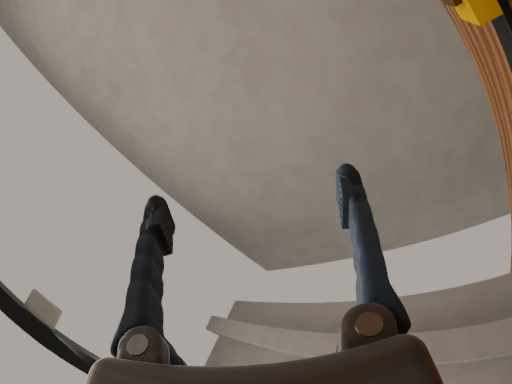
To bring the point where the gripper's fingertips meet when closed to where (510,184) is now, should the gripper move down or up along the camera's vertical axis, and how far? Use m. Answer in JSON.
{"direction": "up", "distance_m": 0.026}

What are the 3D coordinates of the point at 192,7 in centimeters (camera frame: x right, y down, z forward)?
(-63.7, -185.1, 187.8)

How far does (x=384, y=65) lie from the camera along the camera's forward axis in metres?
1.701

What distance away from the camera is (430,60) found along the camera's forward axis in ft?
4.806

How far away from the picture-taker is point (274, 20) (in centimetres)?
177.6

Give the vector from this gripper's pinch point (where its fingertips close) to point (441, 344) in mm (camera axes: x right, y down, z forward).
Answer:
(1441, 1178, 1039)

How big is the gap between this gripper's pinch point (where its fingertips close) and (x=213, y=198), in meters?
4.101

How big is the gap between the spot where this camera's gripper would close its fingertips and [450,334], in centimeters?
213.7

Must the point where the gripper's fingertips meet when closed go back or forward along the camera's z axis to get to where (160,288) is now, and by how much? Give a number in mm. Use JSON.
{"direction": "back", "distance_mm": 64}

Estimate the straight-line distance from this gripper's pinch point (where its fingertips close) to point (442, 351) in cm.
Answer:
212.1

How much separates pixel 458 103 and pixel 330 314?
286.7cm

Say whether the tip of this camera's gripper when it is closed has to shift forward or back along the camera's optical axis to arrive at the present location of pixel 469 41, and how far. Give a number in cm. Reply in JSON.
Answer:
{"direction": "forward", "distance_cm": 10.1}

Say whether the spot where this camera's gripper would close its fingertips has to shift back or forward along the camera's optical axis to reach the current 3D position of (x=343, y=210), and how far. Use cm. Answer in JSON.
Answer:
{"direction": "back", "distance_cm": 3.9}

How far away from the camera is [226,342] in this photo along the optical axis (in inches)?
152.40

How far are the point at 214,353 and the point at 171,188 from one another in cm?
332.7

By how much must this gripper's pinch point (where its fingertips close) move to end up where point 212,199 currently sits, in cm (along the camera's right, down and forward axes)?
(-76.8, 12.9, 406.8)

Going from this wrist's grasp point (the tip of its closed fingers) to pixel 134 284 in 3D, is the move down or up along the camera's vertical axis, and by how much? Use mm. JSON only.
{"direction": "down", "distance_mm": 39}

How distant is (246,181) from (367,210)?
3.431 meters

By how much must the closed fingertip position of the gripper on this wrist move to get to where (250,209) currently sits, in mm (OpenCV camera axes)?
(-88, 287, 3847)

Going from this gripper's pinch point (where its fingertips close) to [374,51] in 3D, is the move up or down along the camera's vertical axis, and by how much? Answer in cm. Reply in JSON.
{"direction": "up", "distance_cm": 120.3}
